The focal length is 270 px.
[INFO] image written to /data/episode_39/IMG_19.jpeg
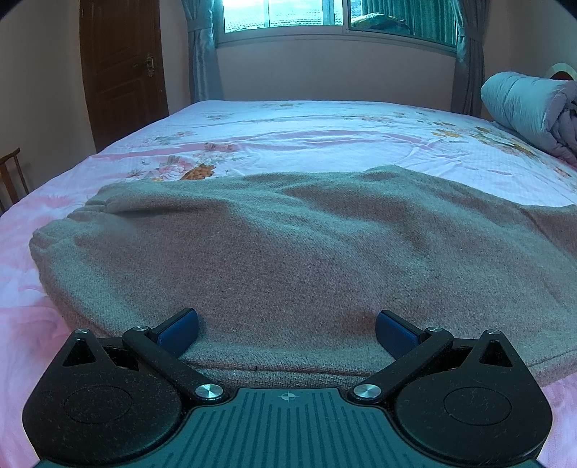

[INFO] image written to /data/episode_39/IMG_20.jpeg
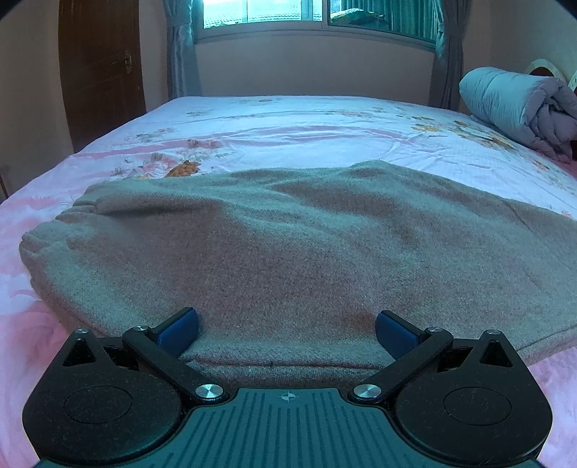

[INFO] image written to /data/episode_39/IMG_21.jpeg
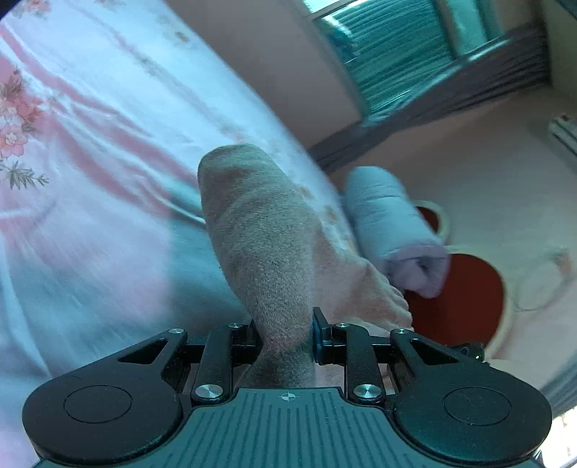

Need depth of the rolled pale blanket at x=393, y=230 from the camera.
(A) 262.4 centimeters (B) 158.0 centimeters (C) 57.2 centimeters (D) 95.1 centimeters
D

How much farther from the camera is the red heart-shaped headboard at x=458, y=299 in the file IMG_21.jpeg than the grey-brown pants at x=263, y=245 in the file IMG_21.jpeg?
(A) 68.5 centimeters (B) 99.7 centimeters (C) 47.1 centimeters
B

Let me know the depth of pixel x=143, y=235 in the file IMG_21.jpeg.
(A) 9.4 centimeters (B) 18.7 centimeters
B

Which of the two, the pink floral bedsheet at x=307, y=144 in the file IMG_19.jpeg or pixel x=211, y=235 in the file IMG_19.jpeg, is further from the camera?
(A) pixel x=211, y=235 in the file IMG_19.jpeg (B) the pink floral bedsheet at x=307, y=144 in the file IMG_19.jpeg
B

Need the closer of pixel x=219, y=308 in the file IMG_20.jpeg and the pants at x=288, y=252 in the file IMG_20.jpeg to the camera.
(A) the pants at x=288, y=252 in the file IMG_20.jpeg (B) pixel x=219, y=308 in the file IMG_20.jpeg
B

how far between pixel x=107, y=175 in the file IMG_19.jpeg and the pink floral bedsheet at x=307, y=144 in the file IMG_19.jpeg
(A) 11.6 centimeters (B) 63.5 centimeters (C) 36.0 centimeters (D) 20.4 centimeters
C

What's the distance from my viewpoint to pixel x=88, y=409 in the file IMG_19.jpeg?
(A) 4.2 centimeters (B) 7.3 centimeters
A

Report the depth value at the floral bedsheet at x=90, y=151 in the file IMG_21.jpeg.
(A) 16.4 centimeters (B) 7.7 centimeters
A

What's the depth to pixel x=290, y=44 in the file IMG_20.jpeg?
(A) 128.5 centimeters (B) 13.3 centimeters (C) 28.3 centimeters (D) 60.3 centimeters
A

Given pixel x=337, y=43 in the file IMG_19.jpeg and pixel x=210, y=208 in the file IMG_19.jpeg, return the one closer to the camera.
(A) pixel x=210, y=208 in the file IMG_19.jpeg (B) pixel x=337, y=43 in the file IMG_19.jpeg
A

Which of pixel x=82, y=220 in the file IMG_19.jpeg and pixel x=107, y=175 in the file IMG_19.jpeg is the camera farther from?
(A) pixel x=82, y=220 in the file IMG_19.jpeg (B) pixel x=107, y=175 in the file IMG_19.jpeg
B

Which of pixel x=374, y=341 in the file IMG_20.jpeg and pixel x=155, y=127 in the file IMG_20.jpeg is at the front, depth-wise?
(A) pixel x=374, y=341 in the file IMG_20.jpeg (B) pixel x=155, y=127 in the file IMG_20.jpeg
A

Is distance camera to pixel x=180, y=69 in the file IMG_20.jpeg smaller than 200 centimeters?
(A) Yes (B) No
A

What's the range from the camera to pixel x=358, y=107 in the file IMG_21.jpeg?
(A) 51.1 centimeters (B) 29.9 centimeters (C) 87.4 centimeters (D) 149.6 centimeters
D

